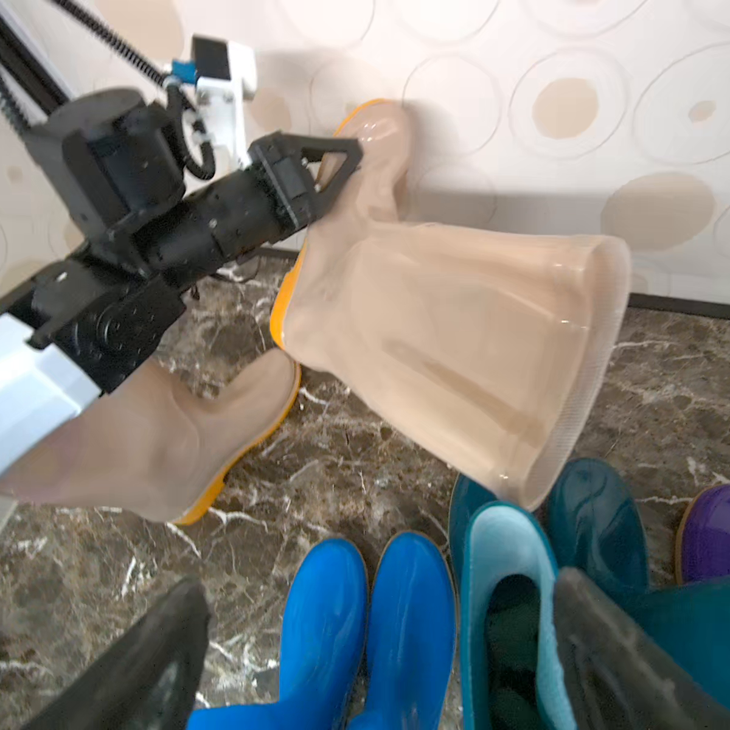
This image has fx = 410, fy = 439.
> Should I tell a person facing the camera to turn to their right from the bright blue rain boot at [322, 634] to find the beige boot at [148, 452]?
Yes
> Which side of the bright blue rain boot at [322, 634], left or right from the camera's view, is farther from the beige boot at [148, 452] for a hand to reach in?
Right
